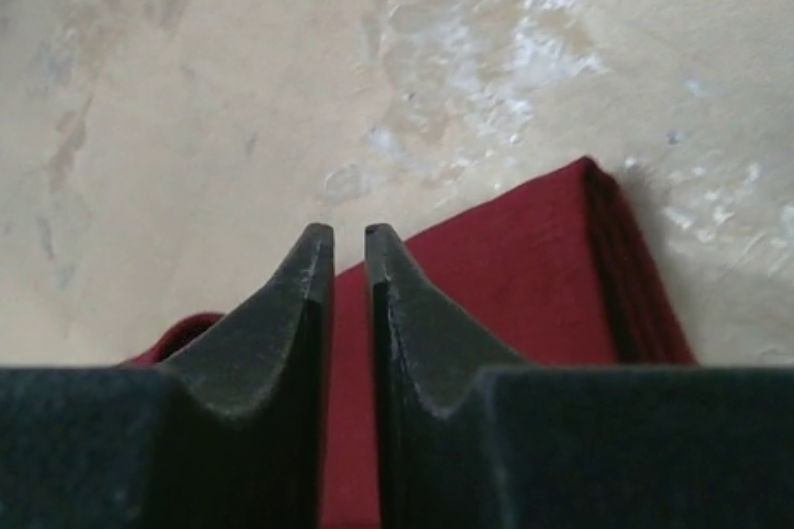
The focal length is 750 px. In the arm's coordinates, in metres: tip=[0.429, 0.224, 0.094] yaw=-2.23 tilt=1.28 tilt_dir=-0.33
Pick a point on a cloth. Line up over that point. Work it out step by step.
Cloth: at (537, 260)
Where the gripper would land: (538, 261)
Gap right in the picture ≈ -0.001 m
Gap up in the picture ≈ 0.001 m
Picture right, in the arm's axes = (cos(yaw), sin(yaw)) = (cos(-2.23), sin(-2.23)) = (-0.612, -0.790)
Picture up, in the arm's axes = (-sin(yaw), cos(yaw)) = (0.790, -0.612)
Move = gap right × picture right + gap up × picture up = -0.001 × (-0.612, -0.790) + 0.001 × (0.790, -0.612) = (0.001, 0.000) m
Target = tip + move = (0.429, 0.224) + (0.001, 0.000) = (0.430, 0.224) m
Length of the move = √(0.001² + 0.000²) = 0.001 m
Lined up to begin with (within 0.02 m)? 0.001 < 0.02, so yes
